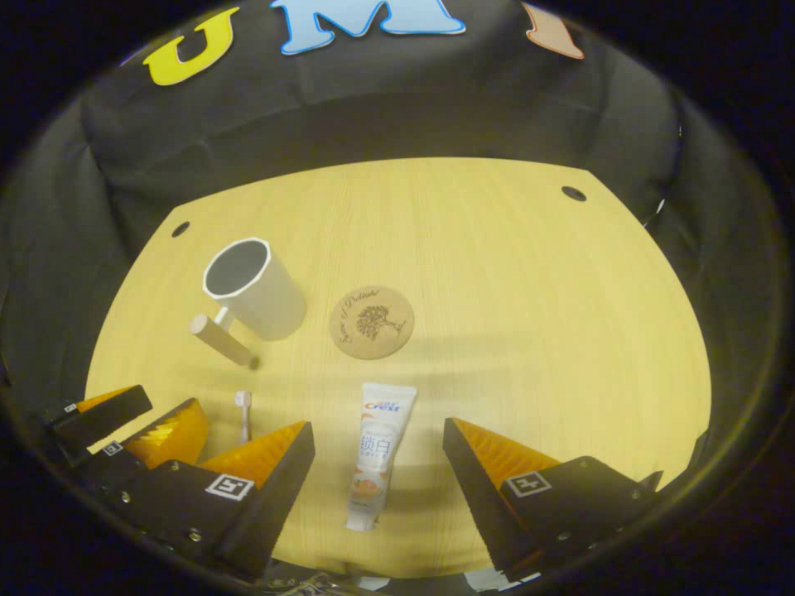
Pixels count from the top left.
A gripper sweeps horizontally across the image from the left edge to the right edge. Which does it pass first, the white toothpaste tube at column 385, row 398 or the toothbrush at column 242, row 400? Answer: the toothbrush
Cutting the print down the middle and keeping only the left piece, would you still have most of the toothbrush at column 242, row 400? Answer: yes
